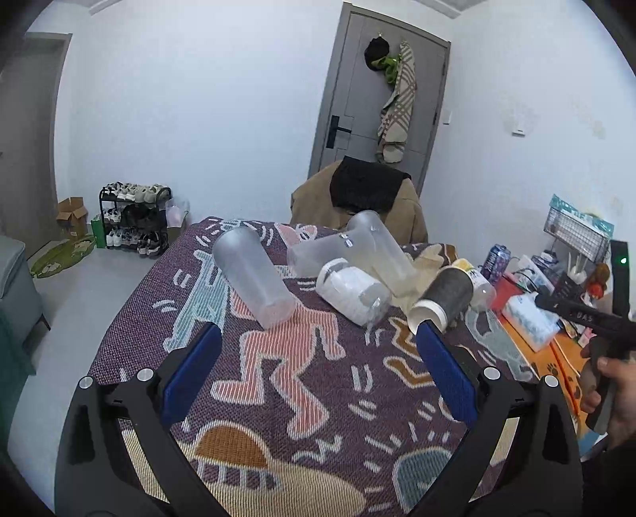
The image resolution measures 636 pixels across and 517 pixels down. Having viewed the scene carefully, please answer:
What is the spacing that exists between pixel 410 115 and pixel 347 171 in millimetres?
872

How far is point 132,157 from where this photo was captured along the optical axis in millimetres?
1437

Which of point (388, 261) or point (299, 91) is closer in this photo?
point (388, 261)

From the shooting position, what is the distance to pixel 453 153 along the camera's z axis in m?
1.396

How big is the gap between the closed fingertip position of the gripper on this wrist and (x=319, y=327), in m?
0.221

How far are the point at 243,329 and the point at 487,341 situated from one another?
16.70 inches

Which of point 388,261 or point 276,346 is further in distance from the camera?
point 388,261

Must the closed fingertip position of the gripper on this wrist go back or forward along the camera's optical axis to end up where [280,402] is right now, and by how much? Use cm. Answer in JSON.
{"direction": "forward", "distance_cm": 9.3}

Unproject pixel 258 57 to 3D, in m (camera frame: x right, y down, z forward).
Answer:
(-0.410, -1.369, 1.247)

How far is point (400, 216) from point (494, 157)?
770 mm

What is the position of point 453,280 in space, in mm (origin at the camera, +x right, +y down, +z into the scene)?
(233, 45, 373)

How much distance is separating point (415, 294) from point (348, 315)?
0.182 m

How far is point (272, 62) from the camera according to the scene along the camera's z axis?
4.198 feet

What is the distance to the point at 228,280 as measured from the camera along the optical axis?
0.369 metres

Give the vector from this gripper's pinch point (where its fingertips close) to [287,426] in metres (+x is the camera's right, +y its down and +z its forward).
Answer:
(-0.030, 0.138, 0.069)

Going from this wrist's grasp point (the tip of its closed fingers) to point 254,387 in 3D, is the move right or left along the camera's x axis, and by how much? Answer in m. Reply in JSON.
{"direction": "left", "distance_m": 0.070}

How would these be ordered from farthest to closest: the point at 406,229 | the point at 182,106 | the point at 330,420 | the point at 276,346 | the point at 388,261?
1. the point at 182,106
2. the point at 406,229
3. the point at 388,261
4. the point at 276,346
5. the point at 330,420

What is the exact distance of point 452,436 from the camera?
195 mm

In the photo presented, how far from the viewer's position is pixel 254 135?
153.3 centimetres

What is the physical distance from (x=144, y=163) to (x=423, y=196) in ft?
7.409

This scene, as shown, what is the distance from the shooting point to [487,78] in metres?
0.929

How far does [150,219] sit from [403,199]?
1734 millimetres

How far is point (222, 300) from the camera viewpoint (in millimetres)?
349

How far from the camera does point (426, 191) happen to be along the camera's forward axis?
1.748 m

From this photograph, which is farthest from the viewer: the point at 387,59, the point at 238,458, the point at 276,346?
the point at 387,59

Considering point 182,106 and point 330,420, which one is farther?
point 182,106

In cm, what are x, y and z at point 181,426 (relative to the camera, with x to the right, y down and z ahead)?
(-13.5, 16.9, 16.9)
